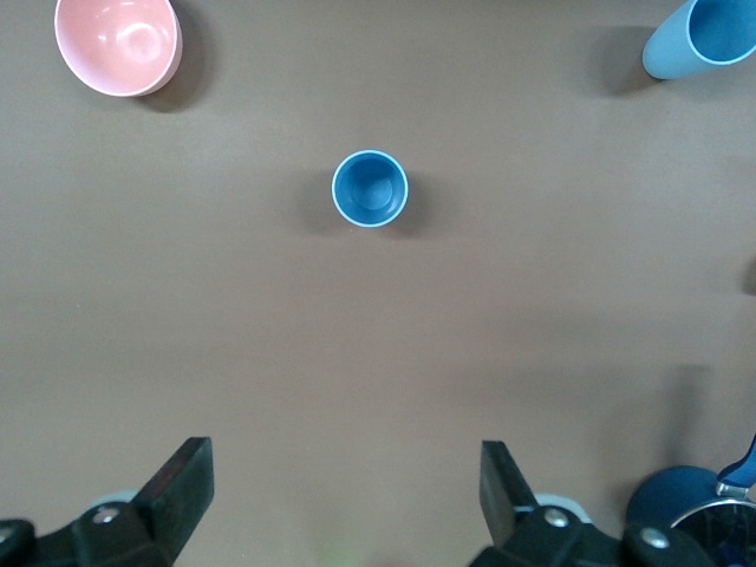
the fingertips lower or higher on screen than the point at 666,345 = lower
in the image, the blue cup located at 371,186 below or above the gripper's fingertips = above
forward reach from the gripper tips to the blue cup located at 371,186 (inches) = 16.9
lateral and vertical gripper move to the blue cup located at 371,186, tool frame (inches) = right: 0.1, up: 5.3
